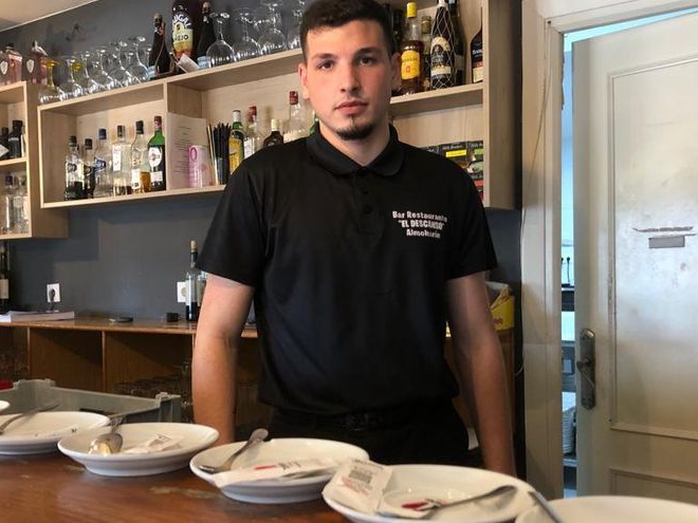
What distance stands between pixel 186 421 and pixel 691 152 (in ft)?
6.15

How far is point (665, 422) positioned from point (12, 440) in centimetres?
197

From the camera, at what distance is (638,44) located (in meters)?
2.28

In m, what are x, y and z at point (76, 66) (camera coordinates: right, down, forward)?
(-1.36, -0.98, 3.41)

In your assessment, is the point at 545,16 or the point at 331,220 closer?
the point at 331,220

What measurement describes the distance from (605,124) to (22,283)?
3197 millimetres

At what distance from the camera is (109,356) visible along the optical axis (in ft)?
9.41

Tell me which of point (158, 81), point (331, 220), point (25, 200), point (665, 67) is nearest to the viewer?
point (331, 220)

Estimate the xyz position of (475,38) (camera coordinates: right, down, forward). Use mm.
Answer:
(420, -742, 2286)

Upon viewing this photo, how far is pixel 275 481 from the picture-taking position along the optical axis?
31.6 inches

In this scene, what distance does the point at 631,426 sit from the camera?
7.57 feet

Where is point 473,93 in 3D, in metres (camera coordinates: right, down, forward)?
(0.40, -0.55, 2.24)

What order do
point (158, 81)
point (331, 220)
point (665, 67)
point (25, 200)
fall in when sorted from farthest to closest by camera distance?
point (25, 200) → point (158, 81) → point (665, 67) → point (331, 220)

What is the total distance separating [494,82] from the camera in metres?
2.23

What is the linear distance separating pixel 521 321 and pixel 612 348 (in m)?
0.32

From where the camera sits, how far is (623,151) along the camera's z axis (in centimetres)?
232

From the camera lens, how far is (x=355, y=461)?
853 millimetres

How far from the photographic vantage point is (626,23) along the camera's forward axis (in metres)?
2.36

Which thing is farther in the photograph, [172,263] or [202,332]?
[172,263]

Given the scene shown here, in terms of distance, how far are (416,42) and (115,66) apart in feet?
5.56

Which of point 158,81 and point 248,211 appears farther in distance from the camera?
point 158,81

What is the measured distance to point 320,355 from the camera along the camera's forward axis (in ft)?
4.47

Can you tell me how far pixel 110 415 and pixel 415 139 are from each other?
62.3 inches
